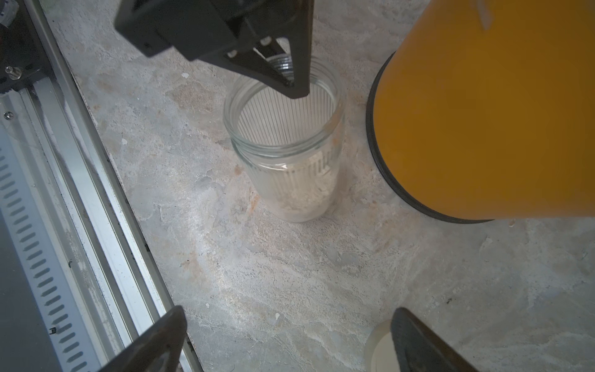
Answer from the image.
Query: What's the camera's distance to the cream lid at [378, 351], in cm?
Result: Approx. 23.0 cm
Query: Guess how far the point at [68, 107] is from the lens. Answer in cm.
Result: Approx. 27.2 cm
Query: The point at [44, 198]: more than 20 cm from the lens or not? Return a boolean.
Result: True
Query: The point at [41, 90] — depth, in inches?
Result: Approx. 10.8 in
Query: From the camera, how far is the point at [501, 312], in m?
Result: Approx. 0.249 m
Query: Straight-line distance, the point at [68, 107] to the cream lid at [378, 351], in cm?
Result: Approx. 47.2 cm
